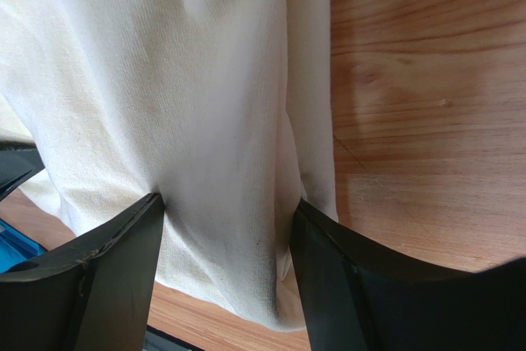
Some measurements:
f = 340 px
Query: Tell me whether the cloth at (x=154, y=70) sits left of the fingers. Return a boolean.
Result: true
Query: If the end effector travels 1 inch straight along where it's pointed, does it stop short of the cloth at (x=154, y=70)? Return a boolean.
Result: false
